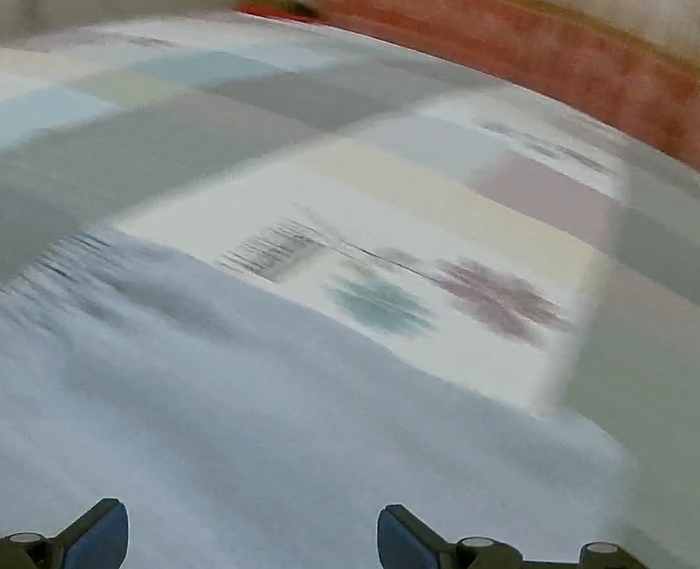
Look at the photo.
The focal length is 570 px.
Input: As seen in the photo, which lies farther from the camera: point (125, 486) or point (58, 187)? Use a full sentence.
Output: Between point (125, 486) and point (58, 187), the object deeper in the scene is point (58, 187).
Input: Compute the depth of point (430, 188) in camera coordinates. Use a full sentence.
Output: From the lens, point (430, 188) is about 62.2 cm away.
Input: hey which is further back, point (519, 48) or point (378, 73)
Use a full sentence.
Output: Comparing point (378, 73) and point (519, 48), the more distant object is point (519, 48).
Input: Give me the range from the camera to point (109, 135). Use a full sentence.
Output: The depth of point (109, 135) is 59.9 cm.
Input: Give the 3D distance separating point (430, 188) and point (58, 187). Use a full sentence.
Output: The straight-line distance between point (430, 188) and point (58, 187) is 38.2 cm.
